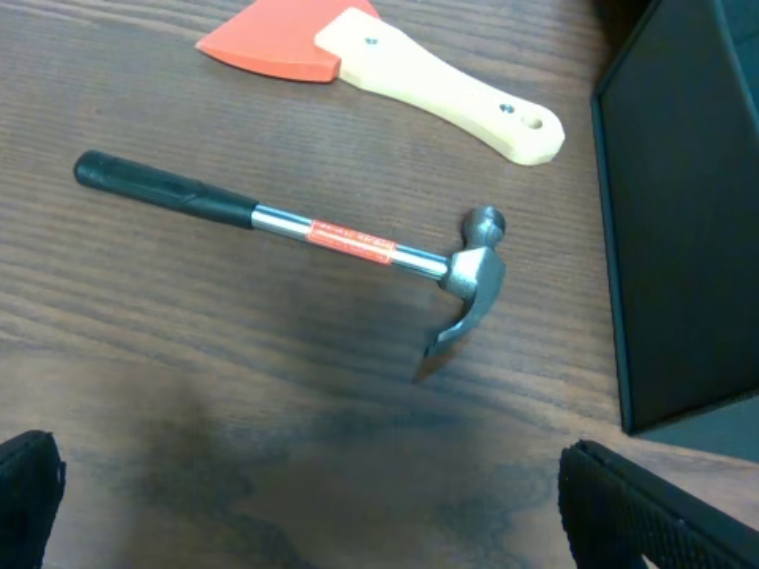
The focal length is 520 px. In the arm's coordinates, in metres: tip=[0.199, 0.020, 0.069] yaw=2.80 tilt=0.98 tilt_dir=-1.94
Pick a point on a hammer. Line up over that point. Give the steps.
Hammer: at (470, 274)
Spot straight below the gripper: (300, 514)
Gap right in the picture ~ 0.062 m
Gap up in the picture ~ 0.083 m
Picture right, in the arm's axes = (cos(yaw), sin(yaw)) = (cos(2.80), sin(2.80)) = (-0.942, 0.335)
Picture up, in the arm's axes = (-sin(yaw), cos(yaw)) = (-0.335, -0.942)
Move = gap right * picture right + gap up * picture up = 0.062 * (-0.942, 0.335) + 0.083 * (-0.335, -0.942) = (-0.086, -0.057) m
Goal = tip + move = (0.199, 0.020) + (-0.086, -0.057) = (0.113, -0.037) m
Distance to move = sqrt((-0.086)**2 + (-0.057)**2) = 0.103 m
Already lined up (within 0.02 m)? 0.103 >= 0.02, so no
